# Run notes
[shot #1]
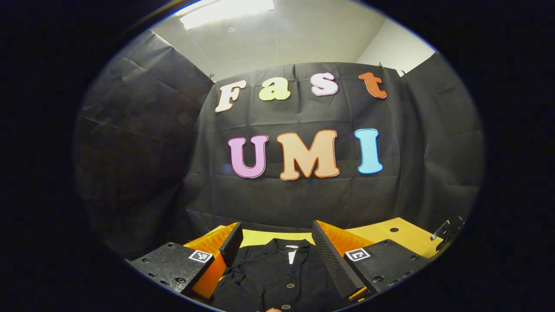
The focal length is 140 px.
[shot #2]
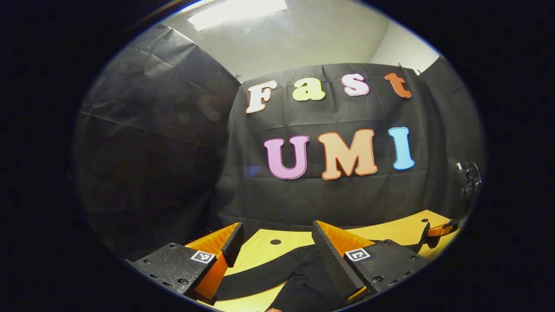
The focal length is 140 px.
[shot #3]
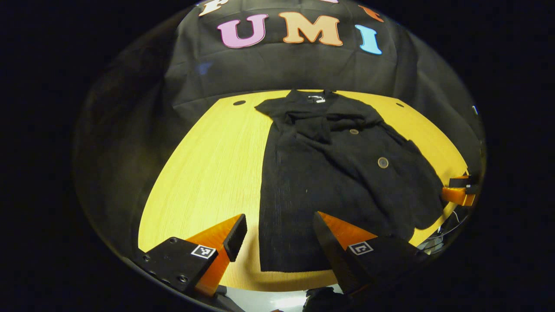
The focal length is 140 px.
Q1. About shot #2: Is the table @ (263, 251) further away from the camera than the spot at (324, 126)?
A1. no

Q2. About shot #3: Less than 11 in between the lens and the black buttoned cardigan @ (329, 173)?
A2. yes

